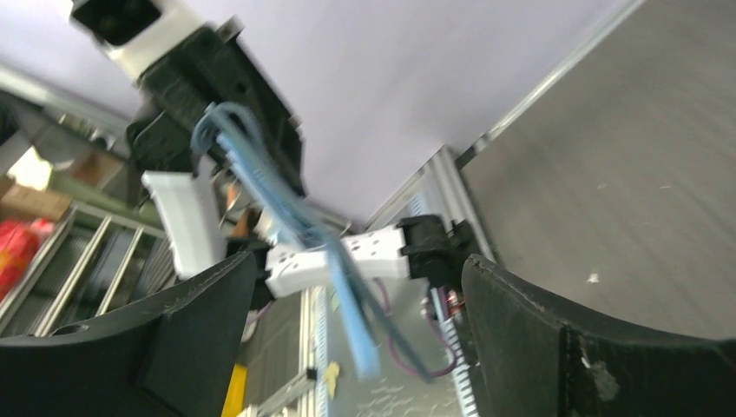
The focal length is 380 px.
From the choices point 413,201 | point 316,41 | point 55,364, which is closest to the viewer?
point 55,364

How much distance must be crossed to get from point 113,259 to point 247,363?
67.13 inches

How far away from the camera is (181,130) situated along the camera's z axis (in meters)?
0.339

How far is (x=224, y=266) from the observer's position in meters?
0.122

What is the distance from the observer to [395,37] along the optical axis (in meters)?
0.633

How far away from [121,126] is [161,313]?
737 millimetres

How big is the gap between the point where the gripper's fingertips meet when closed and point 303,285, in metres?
0.393

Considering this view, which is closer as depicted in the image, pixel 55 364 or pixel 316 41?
pixel 55 364

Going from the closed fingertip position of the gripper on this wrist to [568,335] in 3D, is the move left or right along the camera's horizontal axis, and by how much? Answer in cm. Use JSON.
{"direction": "right", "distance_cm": 4.3}

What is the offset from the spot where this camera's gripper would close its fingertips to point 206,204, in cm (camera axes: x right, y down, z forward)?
(-17.5, -2.8, 27.5)

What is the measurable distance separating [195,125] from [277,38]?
44.2cm

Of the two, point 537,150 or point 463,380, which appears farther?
point 537,150

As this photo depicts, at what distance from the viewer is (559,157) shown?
54.7cm

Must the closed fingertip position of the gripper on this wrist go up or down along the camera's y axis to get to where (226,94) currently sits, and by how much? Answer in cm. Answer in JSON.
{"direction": "up", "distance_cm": 9.5}

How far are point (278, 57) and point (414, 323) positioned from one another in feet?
1.693

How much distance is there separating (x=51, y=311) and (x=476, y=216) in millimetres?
3885

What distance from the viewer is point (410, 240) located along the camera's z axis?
1.708ft

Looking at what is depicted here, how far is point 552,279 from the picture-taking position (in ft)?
1.583

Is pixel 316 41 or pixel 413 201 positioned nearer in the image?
pixel 316 41

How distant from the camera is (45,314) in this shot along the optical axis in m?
3.150

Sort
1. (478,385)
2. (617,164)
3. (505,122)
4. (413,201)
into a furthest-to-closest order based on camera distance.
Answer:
(413,201)
(505,122)
(478,385)
(617,164)

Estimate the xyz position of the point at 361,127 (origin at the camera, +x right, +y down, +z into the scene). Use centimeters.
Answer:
(-0.4, -17.2, 75.1)

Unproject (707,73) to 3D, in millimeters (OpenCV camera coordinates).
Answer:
(393, -159, 424)

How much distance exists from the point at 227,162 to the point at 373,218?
0.668 m

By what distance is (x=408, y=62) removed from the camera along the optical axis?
0.665 meters

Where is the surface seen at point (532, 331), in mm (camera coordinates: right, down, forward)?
(40, 28, 87)

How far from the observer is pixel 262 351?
3.233 metres
